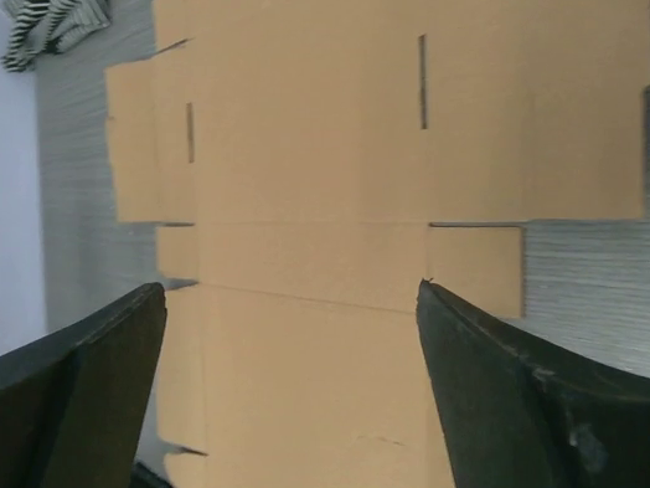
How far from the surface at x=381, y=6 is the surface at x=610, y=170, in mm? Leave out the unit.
181
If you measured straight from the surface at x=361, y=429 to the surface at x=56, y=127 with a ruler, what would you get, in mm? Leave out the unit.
611
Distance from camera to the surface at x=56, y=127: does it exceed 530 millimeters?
Yes
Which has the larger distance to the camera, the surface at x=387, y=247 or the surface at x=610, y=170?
surface at x=387, y=247
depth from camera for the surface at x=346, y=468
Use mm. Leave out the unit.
381
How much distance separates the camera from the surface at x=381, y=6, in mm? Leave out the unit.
331
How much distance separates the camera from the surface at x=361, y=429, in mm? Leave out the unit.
368
